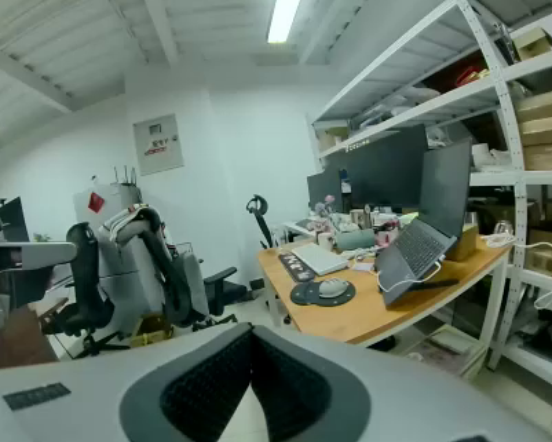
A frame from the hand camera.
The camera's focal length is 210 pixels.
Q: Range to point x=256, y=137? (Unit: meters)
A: 2.21m
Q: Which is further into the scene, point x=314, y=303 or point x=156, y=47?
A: point x=156, y=47
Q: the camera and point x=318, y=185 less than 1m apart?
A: no
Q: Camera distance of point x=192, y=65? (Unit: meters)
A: 1.82m
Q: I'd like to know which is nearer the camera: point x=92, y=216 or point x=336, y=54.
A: point x=92, y=216
